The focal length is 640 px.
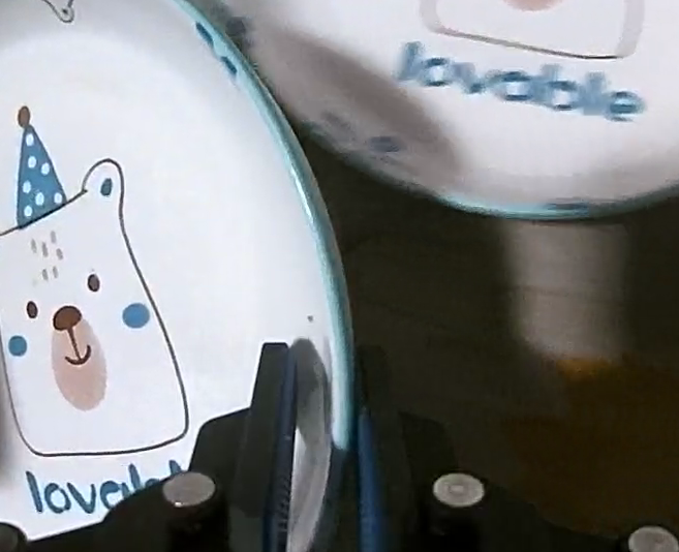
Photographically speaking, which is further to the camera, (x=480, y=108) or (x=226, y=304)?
(x=480, y=108)

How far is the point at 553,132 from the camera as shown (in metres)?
0.167

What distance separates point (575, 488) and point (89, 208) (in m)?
0.152

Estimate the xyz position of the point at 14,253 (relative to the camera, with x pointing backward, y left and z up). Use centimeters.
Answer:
(-16.3, 9.2, 0.5)

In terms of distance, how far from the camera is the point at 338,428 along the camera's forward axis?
0.102m

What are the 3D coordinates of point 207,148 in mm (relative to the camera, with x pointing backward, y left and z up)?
(-132, 28, 27)

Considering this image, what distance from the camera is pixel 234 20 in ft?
0.543

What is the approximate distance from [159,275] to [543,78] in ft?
0.387

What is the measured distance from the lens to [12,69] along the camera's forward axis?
0.149 meters

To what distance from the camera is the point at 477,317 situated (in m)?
0.178

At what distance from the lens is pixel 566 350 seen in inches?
6.69

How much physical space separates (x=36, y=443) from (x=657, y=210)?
191 mm

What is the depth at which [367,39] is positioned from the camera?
185 mm

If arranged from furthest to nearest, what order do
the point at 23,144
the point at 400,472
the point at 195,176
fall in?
the point at 23,144 → the point at 195,176 → the point at 400,472

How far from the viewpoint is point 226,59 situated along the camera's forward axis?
107 millimetres

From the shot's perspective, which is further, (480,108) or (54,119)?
(480,108)

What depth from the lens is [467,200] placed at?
5.61 inches

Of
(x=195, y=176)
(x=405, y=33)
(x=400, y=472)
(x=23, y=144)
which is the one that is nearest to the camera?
(x=400, y=472)

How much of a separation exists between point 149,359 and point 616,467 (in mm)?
130

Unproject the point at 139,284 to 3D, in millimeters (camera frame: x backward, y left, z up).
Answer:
(-147, 48, -3)

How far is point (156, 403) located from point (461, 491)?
0.091 m

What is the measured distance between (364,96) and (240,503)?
0.130 meters

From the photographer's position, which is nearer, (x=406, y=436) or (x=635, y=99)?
(x=406, y=436)
